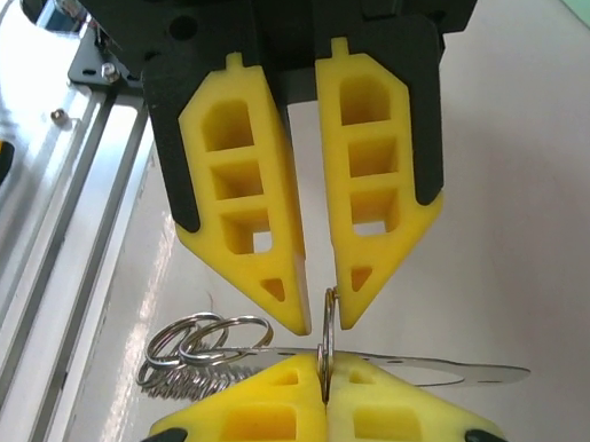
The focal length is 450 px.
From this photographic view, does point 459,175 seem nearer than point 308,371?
No

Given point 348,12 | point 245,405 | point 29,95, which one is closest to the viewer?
point 245,405

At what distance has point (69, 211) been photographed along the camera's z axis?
1.038 ft

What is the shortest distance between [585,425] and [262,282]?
0.262 m

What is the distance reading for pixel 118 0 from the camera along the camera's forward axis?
9.9cm

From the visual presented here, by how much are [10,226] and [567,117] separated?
424mm

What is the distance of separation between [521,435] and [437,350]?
67mm

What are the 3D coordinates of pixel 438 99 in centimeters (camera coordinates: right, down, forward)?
(3.1, -2.7, 9.7)

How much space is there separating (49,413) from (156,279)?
94mm

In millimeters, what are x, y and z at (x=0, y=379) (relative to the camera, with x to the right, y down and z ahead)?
(-172, 93, 271)

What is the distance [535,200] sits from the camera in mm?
321

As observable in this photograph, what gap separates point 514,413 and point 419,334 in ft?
0.234

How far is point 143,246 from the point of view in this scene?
0.305 meters

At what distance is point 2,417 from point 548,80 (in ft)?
1.499

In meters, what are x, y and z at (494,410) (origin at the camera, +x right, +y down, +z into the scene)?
(0.120, 0.114, 0.263)

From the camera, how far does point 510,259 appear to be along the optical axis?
0.992ft

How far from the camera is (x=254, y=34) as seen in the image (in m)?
0.101

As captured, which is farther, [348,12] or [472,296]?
[472,296]

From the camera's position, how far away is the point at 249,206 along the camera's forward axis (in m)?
0.102

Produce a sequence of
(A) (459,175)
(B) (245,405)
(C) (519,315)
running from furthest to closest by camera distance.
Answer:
(A) (459,175), (C) (519,315), (B) (245,405)

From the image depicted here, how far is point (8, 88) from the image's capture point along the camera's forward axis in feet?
1.173

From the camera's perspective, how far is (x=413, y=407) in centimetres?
7.0
